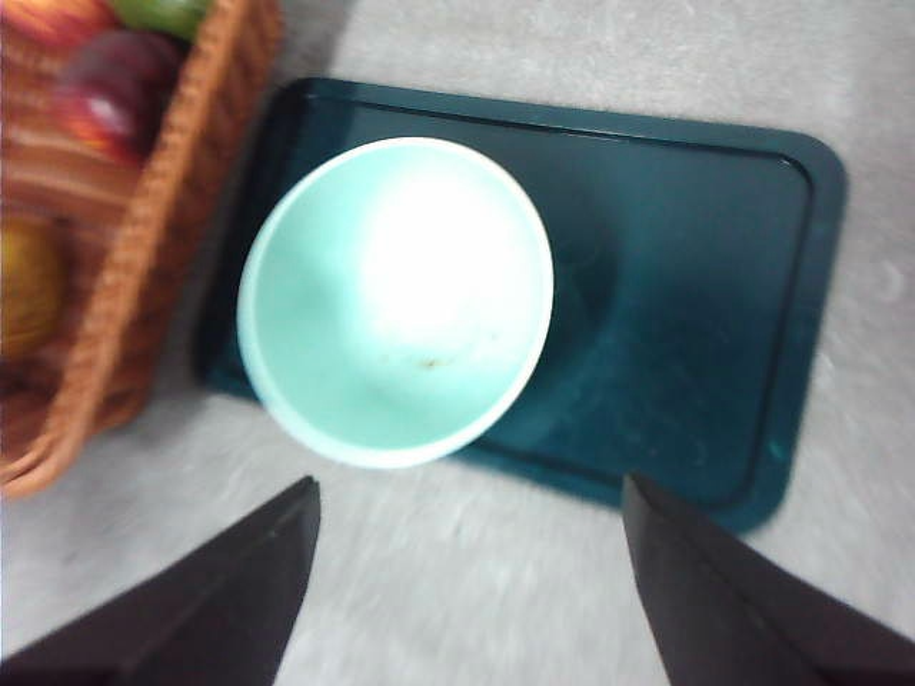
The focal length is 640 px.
Seen from my wrist camera, is the dark tray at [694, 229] above or below my line, and how far? Use cm.
=> up by 1.9 centimetres
Does the direction the gripper faces take it within 5.1 centimetres of the bowl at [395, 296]? Answer yes or no.
=> yes
Quick one: is the wicker basket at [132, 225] leftward of the tool tip? Answer yes or no.
=> yes
Give the along-axis distance from the fingertip plane to the bowl. Use cm.
=> 17.4 centimetres
Distance the end effector must still advance to come level with the dark tray? Use cm.
=> 15.9 centimetres
My camera shows the wicker basket; should I move up or down in this frame to point straight at it?
=> up
Which direction and how far sideways to align the fingertips with the dark tray? Use cm.
=> right by 9.1 centimetres
With 8.5 centimetres more along my pointing direction, would I still be short of the wicker basket? Answer yes or no.
=> yes
